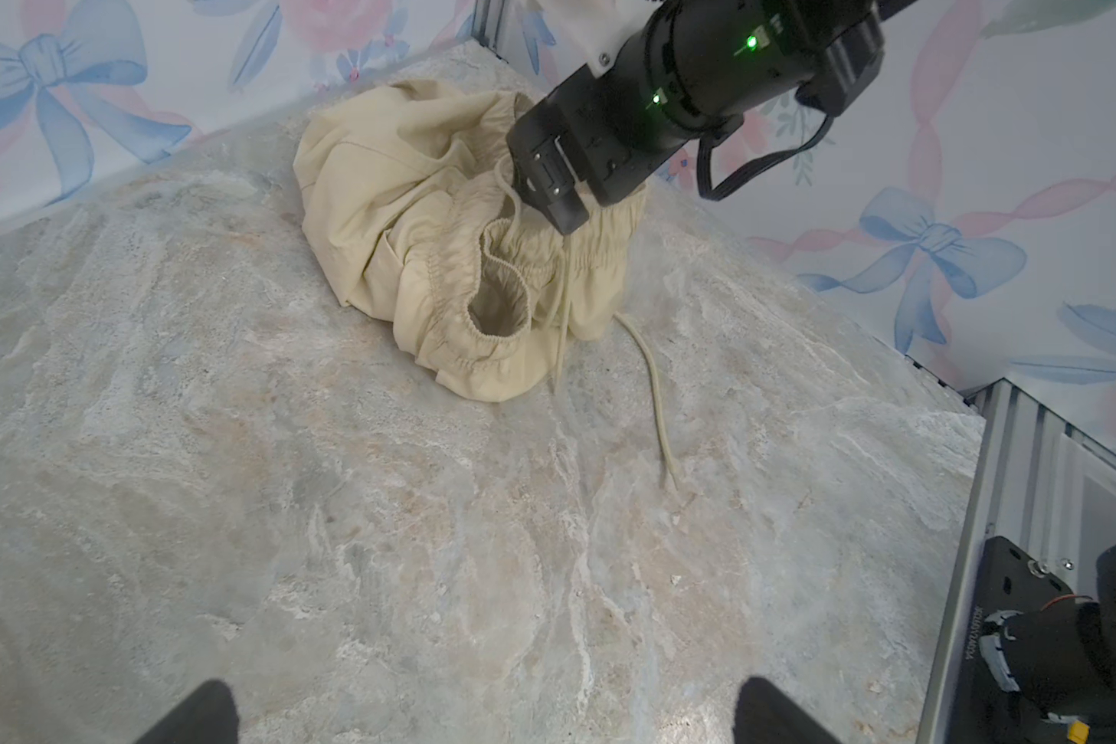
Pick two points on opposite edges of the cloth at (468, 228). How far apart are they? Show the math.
True size ≈ 27.8 cm
Opposite edges: (325, 111), (599, 335)
Size in the image = √((599 − 325)² + (335 − 111)²) = 354 px
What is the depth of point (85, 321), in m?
0.361
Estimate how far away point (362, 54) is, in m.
0.578
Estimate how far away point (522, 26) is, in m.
0.677
